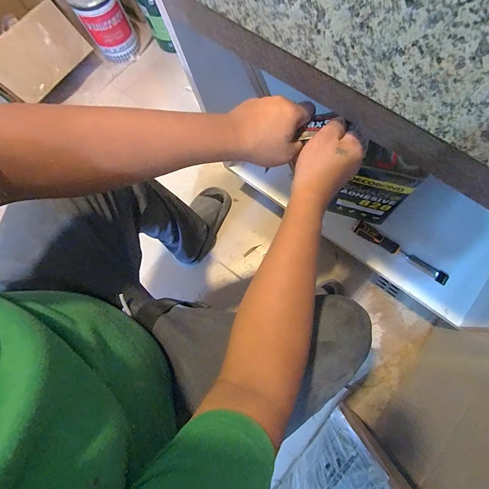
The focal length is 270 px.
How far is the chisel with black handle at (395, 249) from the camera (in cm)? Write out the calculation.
Endpoints: (355, 225), (448, 279)
Real size ~ 28.6 cm
Size in the image = sqrt((448 - 355)**2 + (279 - 225)**2) = 108 px
Distance from the camera = focal length * real size / size in the image = 270 * 28.6 / 108 = 71.5 cm
